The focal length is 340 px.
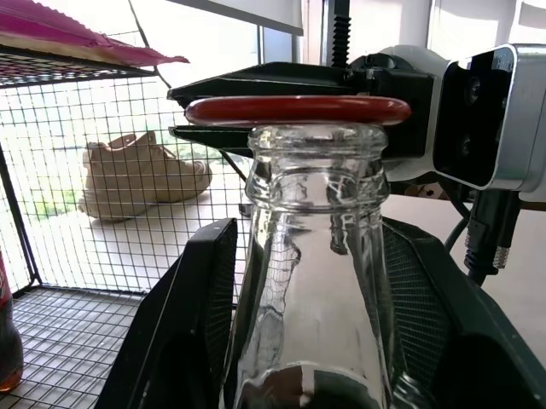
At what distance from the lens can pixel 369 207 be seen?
0.072 m

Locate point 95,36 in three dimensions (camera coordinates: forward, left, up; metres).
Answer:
(0.164, 0.086, 0.083)

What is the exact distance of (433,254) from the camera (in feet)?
0.247

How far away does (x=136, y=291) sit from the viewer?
1.075 feet

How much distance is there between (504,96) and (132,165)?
0.511 m

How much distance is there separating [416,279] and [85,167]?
0.535 meters

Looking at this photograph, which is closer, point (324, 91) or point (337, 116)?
point (337, 116)

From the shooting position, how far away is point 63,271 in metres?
0.372

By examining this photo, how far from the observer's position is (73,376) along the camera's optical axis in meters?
0.228

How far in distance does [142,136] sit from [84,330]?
0.336 meters

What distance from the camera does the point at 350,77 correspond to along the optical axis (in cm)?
12.1

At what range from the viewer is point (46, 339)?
0.266 m

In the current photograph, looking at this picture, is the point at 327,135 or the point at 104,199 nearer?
the point at 327,135

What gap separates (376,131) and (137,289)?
32.3 cm

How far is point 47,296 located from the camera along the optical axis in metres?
0.328

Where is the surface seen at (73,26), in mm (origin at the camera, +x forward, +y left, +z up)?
(153, 91, 82)

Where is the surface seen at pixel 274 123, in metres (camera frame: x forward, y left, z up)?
(0.067, 0.000, 0.016)

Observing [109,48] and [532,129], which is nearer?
[532,129]

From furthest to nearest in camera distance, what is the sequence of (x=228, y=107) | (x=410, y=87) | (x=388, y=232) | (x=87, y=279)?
(x=87, y=279) > (x=410, y=87) > (x=388, y=232) > (x=228, y=107)

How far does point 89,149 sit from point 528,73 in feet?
1.717

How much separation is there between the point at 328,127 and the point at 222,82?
5.2 cm

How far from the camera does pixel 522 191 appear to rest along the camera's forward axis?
0.337ft

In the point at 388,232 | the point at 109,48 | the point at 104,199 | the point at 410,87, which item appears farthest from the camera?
the point at 104,199
